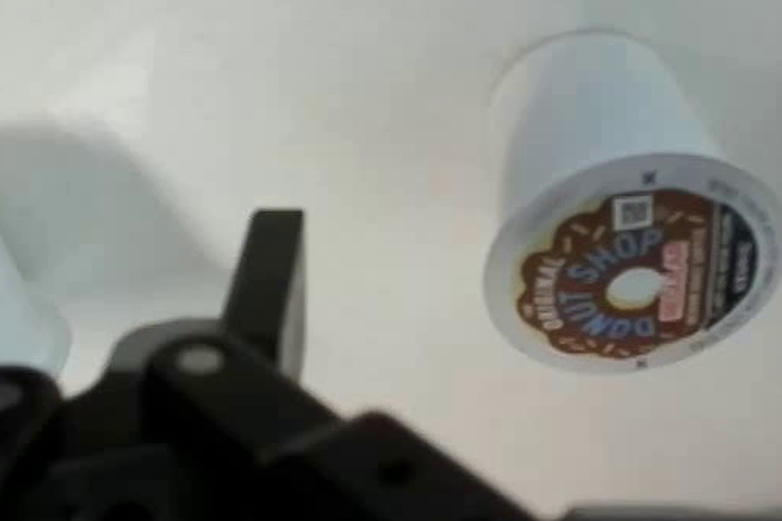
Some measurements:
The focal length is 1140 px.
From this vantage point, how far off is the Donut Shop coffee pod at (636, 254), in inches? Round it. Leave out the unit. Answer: 7
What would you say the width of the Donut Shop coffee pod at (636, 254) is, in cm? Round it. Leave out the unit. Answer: 5
